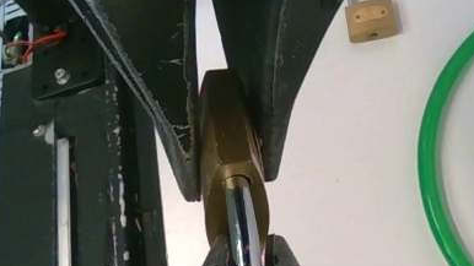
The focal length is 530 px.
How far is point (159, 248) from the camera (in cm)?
40.4
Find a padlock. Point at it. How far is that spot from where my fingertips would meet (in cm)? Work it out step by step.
Where the fingertips would meet: at (254, 245), depth ≈ 14.9 cm
Padlock: at (372, 22), depth ≈ 41.2 cm
Ahead = object depth - fingertip depth = 41.2 - 14.9 = 26.3 cm
Right of the fingertips ≈ 9.0 cm
Down from the fingertips ≈ -14.4 cm
Total distance = √(ahead² + right² + down²) = √(26.3² + 9.0² + (-14.4)²) = 31.3 cm
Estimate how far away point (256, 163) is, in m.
0.137
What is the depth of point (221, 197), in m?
0.135
